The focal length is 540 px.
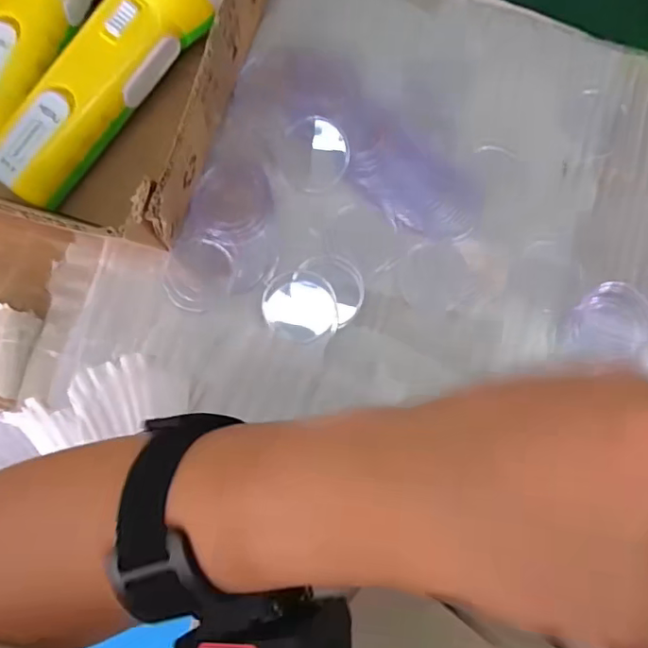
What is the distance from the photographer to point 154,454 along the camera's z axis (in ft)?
0.671

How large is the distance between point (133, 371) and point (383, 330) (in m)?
0.145

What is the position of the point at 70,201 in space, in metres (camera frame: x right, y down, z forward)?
(-0.148, -0.072, 0.340)

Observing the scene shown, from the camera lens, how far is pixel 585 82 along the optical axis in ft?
1.121

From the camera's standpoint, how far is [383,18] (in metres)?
0.345

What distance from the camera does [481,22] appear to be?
1.145 ft

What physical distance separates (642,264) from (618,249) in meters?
0.018

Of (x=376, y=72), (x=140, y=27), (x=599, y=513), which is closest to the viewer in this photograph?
(x=599, y=513)

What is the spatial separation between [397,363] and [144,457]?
167 millimetres

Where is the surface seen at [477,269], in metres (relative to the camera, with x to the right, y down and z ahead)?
(0.097, -0.033, 0.331)

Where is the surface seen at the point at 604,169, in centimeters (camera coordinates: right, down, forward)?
(18.0, -9.8, 33.6)

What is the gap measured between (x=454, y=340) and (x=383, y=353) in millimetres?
45

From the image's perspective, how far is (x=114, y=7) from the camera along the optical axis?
31.0 cm

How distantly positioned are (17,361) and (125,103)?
0.161m

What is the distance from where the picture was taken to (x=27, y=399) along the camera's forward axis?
12.99 inches

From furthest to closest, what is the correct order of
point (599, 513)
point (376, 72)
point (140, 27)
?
point (376, 72) > point (140, 27) > point (599, 513)

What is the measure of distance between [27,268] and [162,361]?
10.1 centimetres

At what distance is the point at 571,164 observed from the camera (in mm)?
338

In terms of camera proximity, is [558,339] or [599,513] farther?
[558,339]

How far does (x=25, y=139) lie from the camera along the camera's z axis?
1.015ft

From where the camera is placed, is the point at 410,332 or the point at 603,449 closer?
the point at 603,449

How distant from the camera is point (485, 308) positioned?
32.9cm
